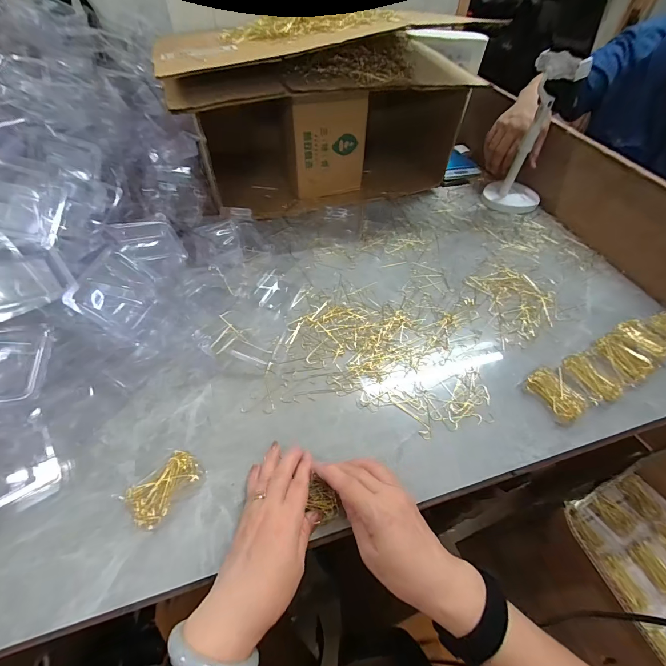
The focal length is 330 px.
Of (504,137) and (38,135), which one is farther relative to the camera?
(504,137)

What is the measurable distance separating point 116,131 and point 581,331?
794mm

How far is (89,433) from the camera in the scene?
384 mm

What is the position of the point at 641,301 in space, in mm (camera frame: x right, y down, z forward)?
(544, -56, 582)

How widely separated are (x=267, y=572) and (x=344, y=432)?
0.165 metres

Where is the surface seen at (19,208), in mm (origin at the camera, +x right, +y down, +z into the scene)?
(-399, -159, 420)

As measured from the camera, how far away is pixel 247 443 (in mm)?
385

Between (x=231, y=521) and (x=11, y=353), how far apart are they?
1.028ft

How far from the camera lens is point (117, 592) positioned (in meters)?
0.299

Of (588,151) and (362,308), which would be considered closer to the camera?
(362,308)

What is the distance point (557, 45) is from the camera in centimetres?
57.5

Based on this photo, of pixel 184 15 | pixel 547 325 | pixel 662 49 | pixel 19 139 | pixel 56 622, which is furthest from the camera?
pixel 662 49

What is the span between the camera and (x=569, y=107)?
958 millimetres

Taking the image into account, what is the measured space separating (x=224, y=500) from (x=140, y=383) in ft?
0.636

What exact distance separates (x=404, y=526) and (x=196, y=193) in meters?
0.585

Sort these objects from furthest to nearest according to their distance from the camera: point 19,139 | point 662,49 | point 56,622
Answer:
point 662,49, point 19,139, point 56,622

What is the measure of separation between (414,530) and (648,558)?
557mm

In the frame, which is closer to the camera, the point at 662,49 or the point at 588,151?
the point at 588,151

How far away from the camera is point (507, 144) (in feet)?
2.342

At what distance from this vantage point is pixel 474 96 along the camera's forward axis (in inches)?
38.11

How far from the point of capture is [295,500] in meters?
0.314

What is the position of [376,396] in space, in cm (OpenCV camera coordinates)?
(5.6, 8.3, 43.0)

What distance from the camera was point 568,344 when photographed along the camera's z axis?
1.650 feet
